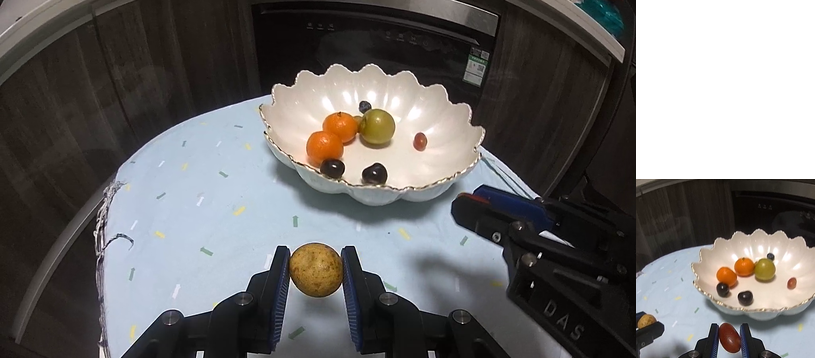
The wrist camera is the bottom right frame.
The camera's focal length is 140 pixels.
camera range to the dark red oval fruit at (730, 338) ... 10 cm
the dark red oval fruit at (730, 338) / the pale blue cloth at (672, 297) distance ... 24 cm
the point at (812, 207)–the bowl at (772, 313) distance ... 39 cm
